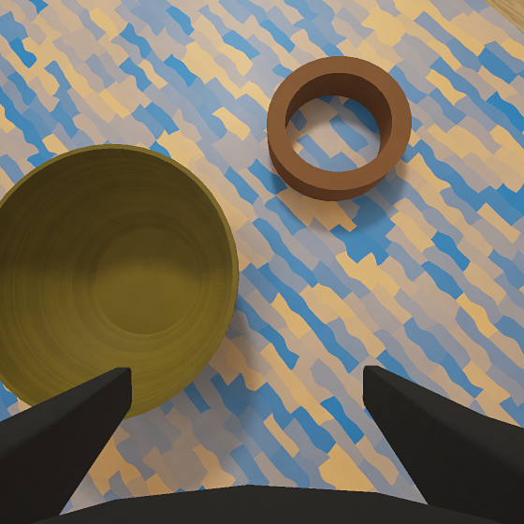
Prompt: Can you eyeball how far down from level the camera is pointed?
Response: Roughly 83 deg.

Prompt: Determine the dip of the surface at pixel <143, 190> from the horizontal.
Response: Roughly 51 deg.

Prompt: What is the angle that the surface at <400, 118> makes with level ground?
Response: Roughly 0 deg.

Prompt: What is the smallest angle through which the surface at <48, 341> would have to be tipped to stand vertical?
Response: Roughly 32 deg.

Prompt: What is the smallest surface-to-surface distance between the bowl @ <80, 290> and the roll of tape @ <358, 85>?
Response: Roughly 6.0 cm.

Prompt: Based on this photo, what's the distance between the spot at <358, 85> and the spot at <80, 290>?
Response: Roughly 26.0 cm.

